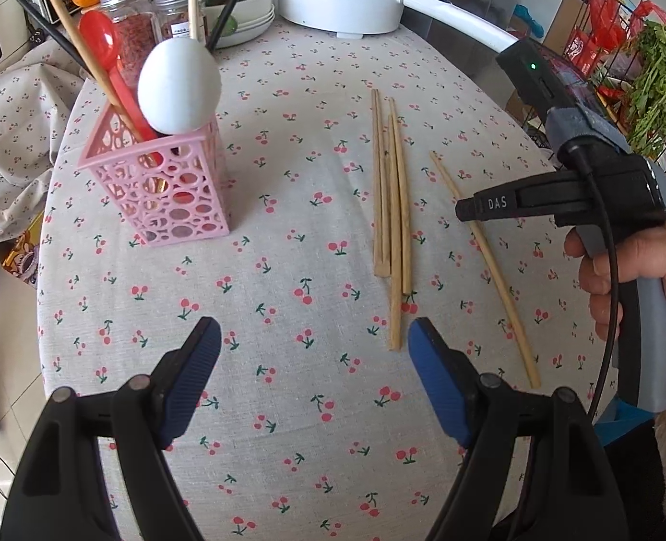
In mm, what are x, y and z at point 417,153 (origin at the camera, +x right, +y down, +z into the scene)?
(85, -112, 265)

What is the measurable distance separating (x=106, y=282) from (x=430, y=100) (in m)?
0.39

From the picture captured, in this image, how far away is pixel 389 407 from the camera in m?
0.17

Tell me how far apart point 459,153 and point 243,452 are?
326 millimetres

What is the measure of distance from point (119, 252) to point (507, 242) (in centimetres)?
33.1

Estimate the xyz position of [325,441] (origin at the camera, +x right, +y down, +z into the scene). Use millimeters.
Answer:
(-3, 106, 160)

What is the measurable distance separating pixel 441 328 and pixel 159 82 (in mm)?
214

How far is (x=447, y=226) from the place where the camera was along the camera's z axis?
0.767ft

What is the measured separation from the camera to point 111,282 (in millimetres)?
178

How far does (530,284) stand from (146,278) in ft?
1.02

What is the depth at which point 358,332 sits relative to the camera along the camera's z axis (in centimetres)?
19.1

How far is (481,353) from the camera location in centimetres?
19.2

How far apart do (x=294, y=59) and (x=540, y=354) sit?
424 mm

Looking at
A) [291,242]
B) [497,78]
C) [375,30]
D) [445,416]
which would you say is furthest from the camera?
[497,78]

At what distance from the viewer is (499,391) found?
0.07 metres

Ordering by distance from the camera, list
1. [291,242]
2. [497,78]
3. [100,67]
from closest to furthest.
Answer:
[100,67] → [291,242] → [497,78]

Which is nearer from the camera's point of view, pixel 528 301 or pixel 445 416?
pixel 445 416

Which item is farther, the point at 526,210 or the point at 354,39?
the point at 354,39

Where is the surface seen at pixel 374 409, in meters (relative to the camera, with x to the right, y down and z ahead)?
(0.027, 0.088, 0.172)

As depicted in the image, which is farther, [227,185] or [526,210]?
[227,185]

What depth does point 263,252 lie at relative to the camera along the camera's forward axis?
0.20 m

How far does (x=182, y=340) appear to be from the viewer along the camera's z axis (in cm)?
17.3

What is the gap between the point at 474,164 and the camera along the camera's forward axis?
0.890 ft
